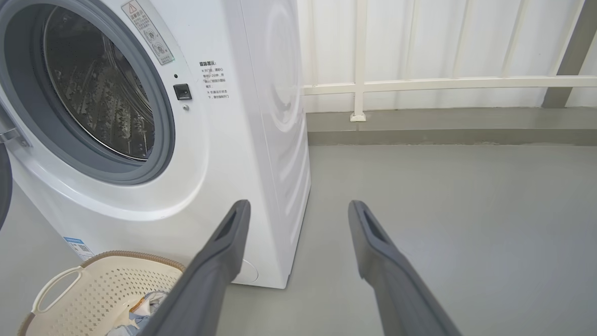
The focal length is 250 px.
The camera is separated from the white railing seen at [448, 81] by 1.014 meters.
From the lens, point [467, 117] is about 1.073 meters away.
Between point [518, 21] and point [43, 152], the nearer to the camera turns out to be point [43, 152].
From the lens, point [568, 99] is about 1.067 meters away.
